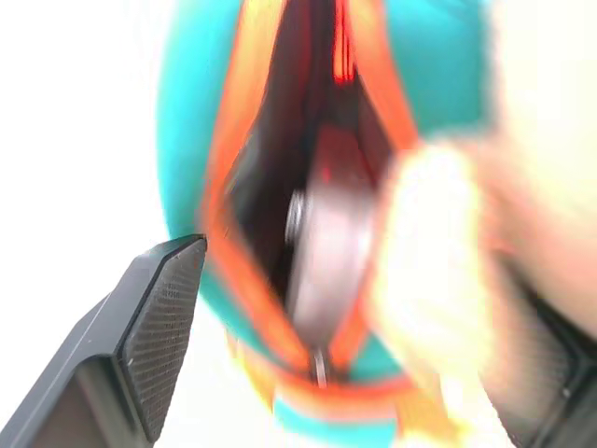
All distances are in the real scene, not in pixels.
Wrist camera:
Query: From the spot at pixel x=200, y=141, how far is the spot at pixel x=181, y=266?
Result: 0.035 m
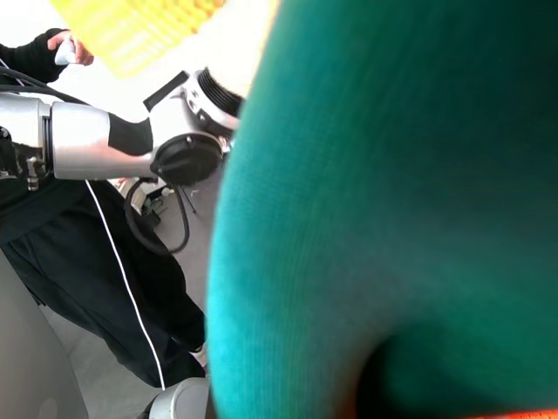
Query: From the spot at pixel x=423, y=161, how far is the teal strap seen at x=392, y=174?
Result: 0.005 m
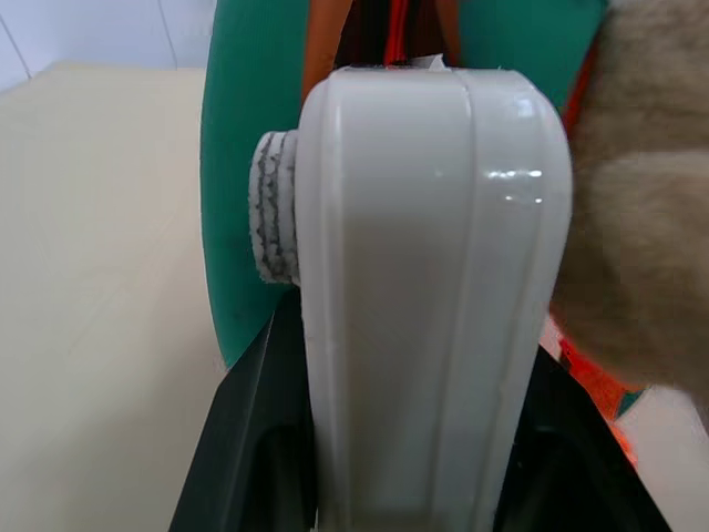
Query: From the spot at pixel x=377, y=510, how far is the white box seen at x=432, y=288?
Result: 0.033 m
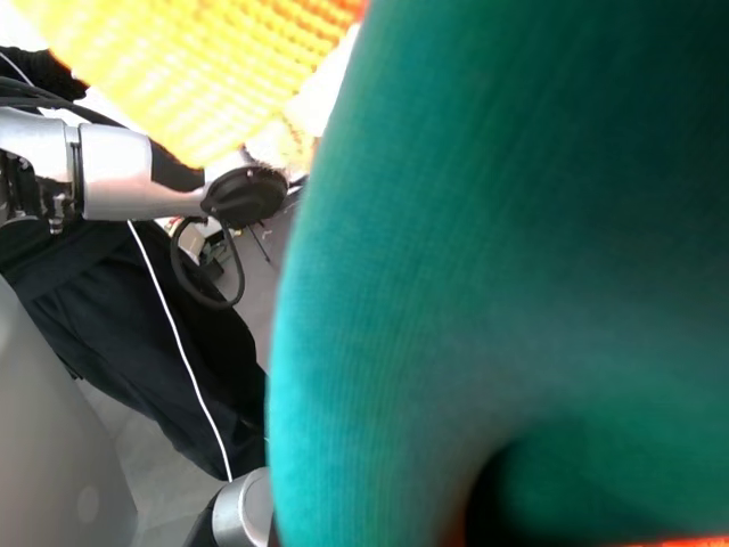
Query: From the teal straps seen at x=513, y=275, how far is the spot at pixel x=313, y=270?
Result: 0.023 m
